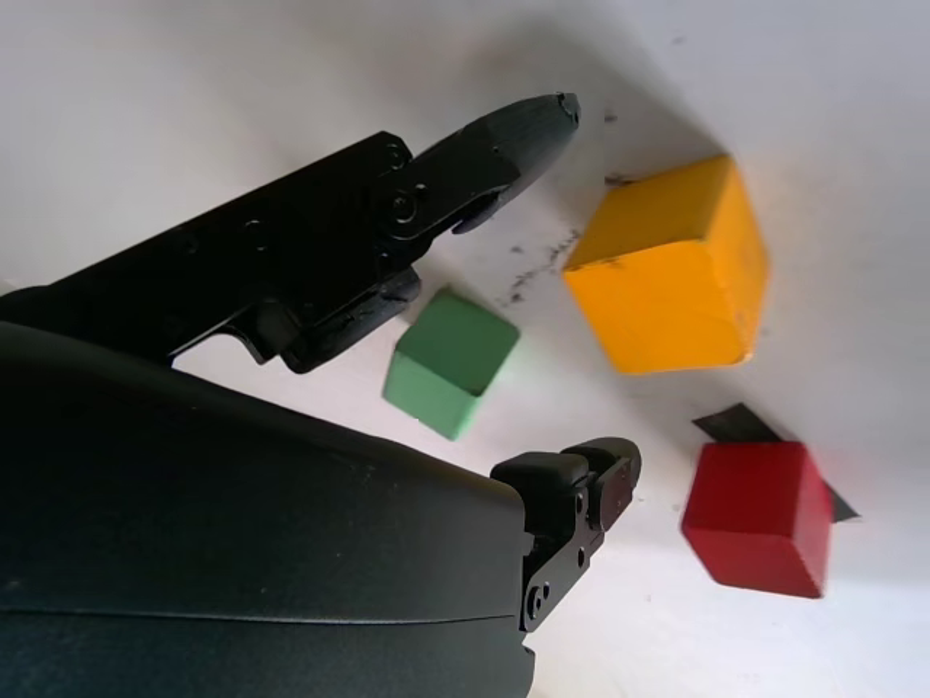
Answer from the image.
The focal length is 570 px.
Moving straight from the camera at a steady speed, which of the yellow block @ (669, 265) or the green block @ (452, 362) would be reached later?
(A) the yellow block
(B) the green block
(B) the green block
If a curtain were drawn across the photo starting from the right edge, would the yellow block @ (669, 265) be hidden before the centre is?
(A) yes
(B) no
(A) yes
